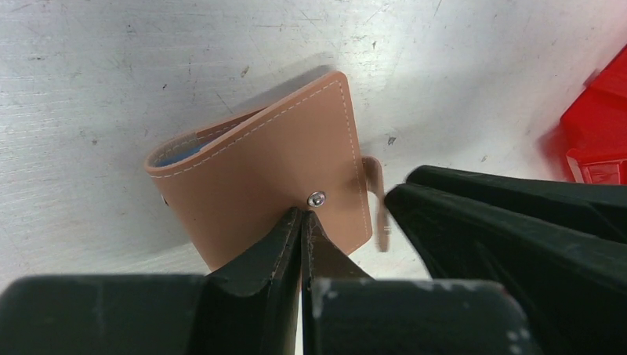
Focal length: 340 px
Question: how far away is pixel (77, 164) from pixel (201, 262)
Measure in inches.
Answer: About 2.6 inches

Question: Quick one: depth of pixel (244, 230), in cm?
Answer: About 13.3 centimetres

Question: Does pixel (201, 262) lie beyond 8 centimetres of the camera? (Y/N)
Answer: Y

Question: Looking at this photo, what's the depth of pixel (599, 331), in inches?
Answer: About 3.5 inches

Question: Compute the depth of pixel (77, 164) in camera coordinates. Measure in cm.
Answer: About 10.5 centimetres

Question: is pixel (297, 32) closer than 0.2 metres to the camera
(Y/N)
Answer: Y

